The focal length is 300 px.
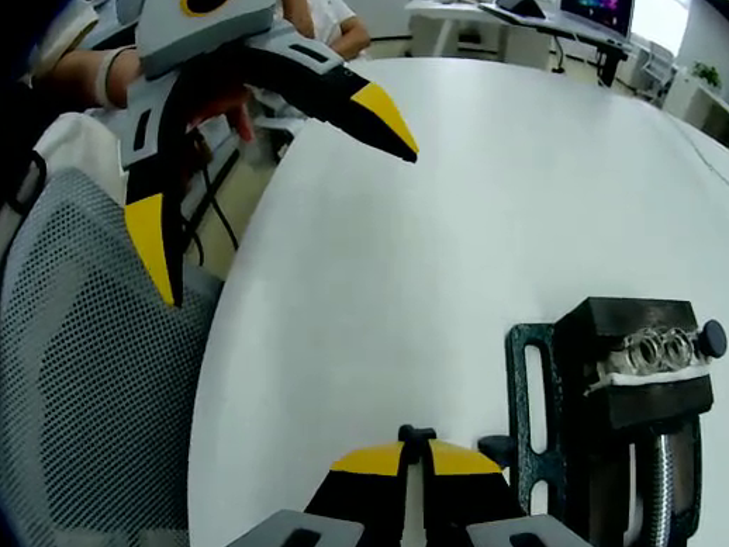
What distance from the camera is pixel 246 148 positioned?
93.5 centimetres

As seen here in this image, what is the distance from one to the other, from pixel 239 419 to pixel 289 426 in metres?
0.032

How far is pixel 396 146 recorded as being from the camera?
0.148 metres

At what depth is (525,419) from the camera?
115 millimetres

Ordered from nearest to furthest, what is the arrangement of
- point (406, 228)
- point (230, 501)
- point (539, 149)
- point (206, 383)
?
point (230, 501), point (206, 383), point (406, 228), point (539, 149)

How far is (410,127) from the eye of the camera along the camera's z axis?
0.896 ft

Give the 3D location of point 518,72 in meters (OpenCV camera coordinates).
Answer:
(0.237, -0.350, 0.370)

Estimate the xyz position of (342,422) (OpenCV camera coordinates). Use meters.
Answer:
(-0.013, 0.073, 0.136)

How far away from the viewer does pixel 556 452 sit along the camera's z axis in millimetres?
101

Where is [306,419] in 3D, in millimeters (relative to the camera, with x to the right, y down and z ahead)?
(-32, 74, 139)

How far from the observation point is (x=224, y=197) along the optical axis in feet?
4.731

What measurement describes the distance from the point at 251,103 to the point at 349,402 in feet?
3.046

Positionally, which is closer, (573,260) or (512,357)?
(512,357)

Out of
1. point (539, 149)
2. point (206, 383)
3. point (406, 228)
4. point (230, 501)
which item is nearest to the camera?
point (230, 501)

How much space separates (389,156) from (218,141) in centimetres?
175.0

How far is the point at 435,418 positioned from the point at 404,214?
135mm

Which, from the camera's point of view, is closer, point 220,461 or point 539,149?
point 220,461

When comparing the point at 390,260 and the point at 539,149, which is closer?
the point at 390,260

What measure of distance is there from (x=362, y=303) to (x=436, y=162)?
0.462ft

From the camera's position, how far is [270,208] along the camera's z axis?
0.234 meters

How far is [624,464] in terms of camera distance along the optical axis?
73 mm

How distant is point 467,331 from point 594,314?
0.224 feet

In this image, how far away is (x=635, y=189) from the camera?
0.636 ft
